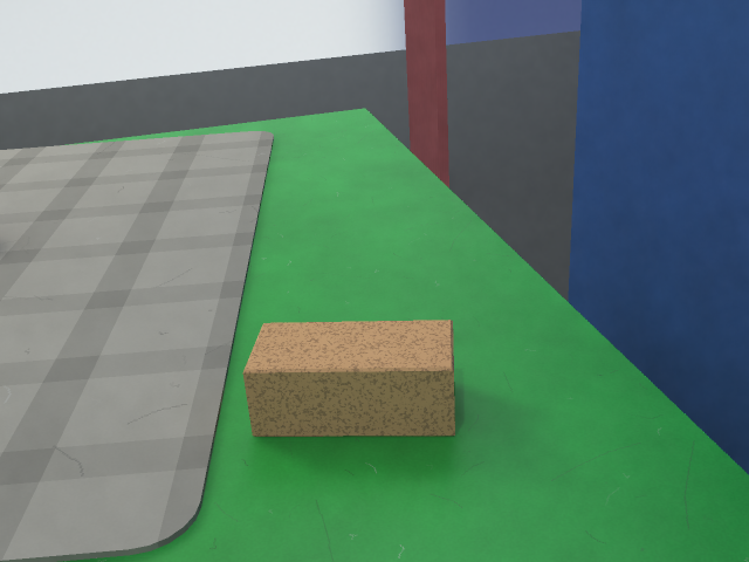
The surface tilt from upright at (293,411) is 0 degrees.
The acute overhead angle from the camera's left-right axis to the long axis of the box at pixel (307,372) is 4 degrees.
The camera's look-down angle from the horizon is 26 degrees.
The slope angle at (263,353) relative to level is 0 degrees.
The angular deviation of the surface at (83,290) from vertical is 90 degrees.
